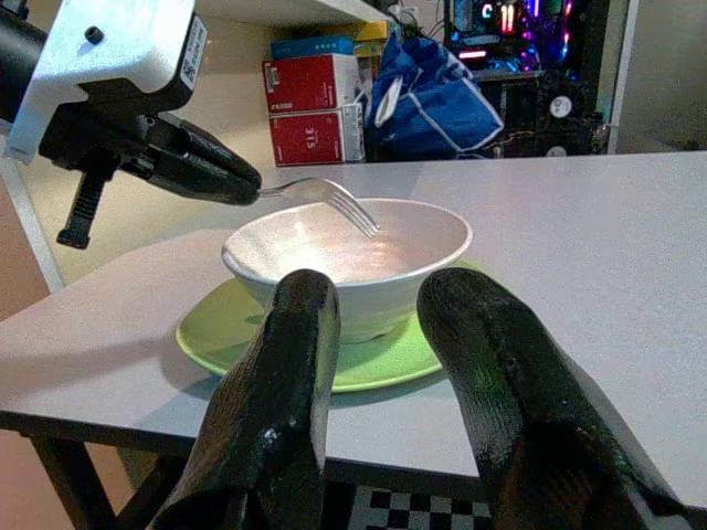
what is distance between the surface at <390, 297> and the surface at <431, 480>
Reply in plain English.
Around 0.089 m.
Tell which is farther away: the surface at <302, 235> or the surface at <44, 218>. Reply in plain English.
the surface at <44, 218>
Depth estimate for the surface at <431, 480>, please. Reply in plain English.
It's roughly 0.199 m from the lens.
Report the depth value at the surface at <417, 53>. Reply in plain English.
About 0.910 m.
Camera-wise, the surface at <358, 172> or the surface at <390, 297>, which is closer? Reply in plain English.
Closer: the surface at <390, 297>
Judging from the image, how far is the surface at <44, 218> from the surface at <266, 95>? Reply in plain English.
Straight line: 0.558 m.
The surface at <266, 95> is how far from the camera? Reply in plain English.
0.914 m, roughly.
